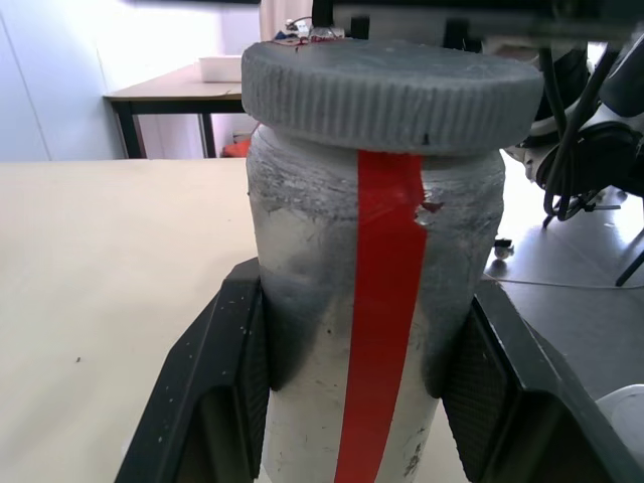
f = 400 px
Operator: Estimate the true distance between the spot at pixel <406, 429> and the spot at pixel <535, 160>. In metres, please. No need to be exact. Reply in plain English.
Robot: My estimate is 0.31 m.
Operator: Is the spot at pixel <34, 132> less than 0.4 m from the camera? Yes or no?
Robot: no
Operator: Has the spot at pixel <499, 433> got more than 0.03 m of space between it and the camera? Yes or no?
Robot: yes
Operator: What's the camera depth reading for the spot at pixel <296, 279> (metres)? No need to be exact. Reply in plain English.
Robot: Approximately 0.07 m.
Operator: whether the spot at pixel <535, 160> is farther from the viewer than the spot at pixel <406, 429>
Yes or no?
Robot: yes
Operator: how far away is the spot at pixel <34, 132> from the spot at pixel <412, 454>
In metres, please. No need to be exact. Reply in plain English.
Robot: Roughly 1.08 m.
